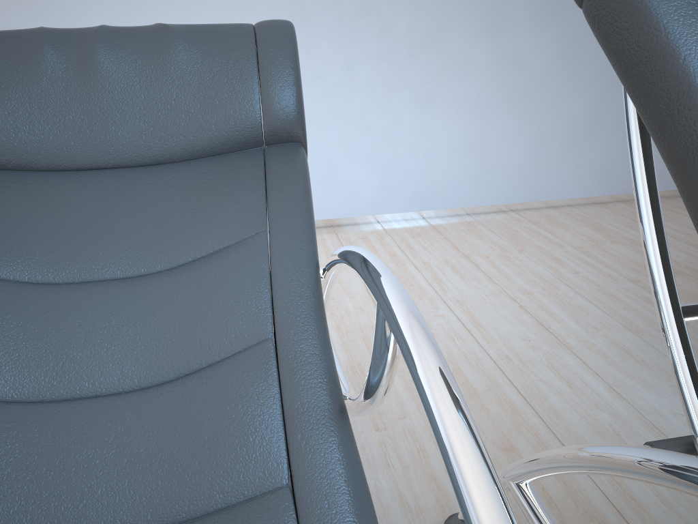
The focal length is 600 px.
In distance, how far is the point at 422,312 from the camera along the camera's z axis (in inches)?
84.1

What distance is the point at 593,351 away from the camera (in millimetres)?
1826

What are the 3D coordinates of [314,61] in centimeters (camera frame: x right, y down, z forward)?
(-16, -96, 288)

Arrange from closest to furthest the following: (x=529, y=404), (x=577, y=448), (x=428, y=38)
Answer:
(x=577, y=448) < (x=529, y=404) < (x=428, y=38)

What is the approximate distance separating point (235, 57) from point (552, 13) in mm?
2391

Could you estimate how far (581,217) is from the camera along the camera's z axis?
3.16 m

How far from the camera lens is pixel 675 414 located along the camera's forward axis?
1514 mm

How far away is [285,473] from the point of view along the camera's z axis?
742 millimetres

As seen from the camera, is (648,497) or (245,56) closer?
(245,56)

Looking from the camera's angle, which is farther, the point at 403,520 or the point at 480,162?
the point at 480,162

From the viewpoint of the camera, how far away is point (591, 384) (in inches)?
65.2

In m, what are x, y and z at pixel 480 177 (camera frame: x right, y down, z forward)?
(0.70, -0.45, 3.23)

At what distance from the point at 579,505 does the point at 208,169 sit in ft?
3.26

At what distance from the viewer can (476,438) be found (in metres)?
0.43

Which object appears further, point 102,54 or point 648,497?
point 648,497

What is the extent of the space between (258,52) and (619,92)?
2.66 meters

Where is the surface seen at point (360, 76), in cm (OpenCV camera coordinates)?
(6, -90, 294)

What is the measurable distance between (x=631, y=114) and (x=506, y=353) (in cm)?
129

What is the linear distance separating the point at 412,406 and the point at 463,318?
568 mm

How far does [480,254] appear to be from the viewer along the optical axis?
105 inches

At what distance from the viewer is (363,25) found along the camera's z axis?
2866 mm

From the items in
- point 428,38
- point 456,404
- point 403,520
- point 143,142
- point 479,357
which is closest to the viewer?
point 456,404

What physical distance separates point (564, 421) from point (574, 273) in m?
1.05
